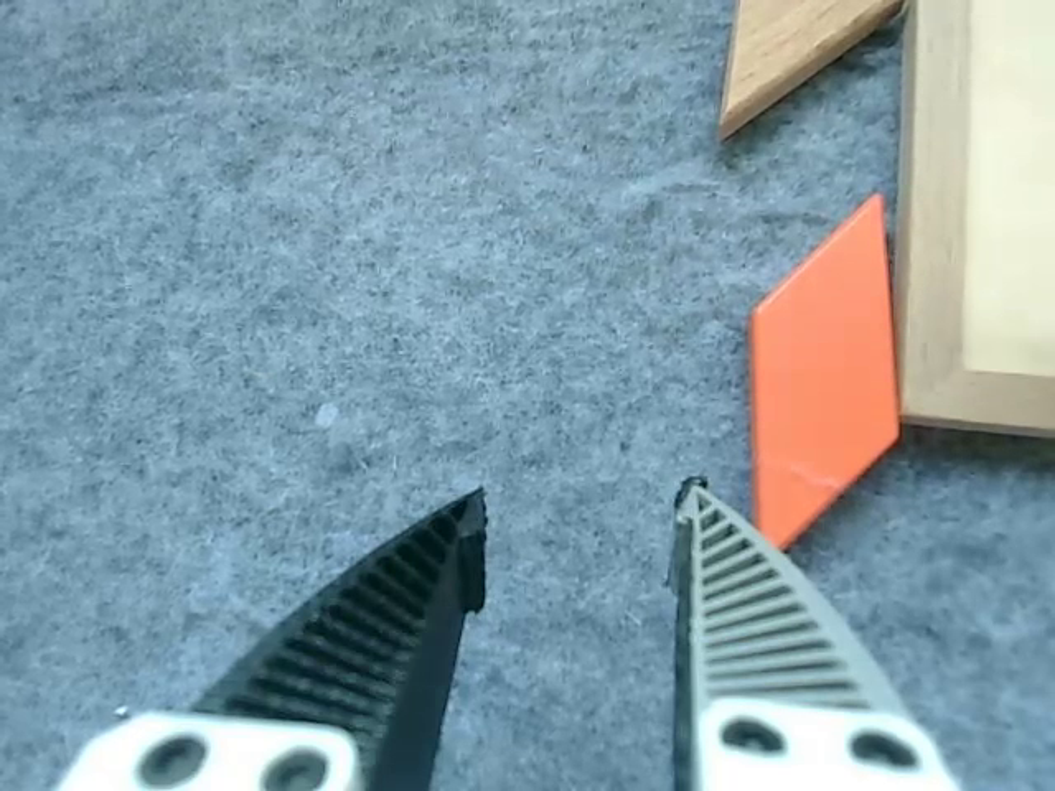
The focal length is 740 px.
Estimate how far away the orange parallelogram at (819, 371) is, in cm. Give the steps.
Actual span ~ 2.5 cm
Edge pixels: (749, 373), (895, 370)
Span in the image = sqrt((895 - 749)**2 + (373 - 370)**2) = 146 px
Depth = focal length * actual span / span in the image = 740 * 2.5 / 146 = 12.7 cm
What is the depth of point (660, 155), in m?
0.161
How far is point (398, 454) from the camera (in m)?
0.157
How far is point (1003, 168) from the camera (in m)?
0.143
